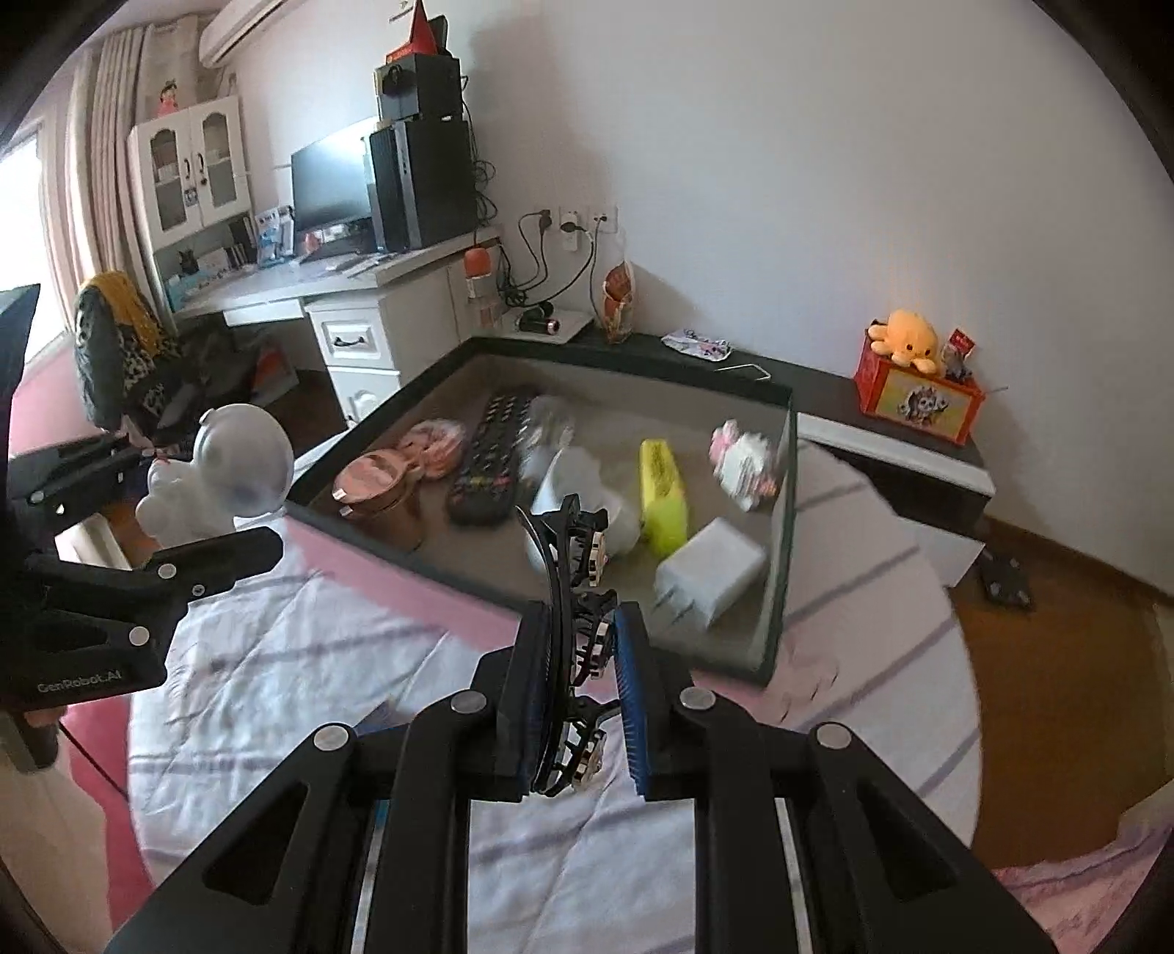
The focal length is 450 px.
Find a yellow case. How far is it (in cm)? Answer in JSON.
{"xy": [661, 490], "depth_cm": 27.9}
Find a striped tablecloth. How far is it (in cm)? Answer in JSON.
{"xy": [309, 660], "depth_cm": 21.2}
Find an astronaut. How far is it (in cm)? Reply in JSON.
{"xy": [235, 470], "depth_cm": 12.9}
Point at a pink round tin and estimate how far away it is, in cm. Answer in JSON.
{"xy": [376, 484], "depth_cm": 23.8}
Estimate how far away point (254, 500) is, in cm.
13.7
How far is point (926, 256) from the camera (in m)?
0.77
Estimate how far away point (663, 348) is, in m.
1.18
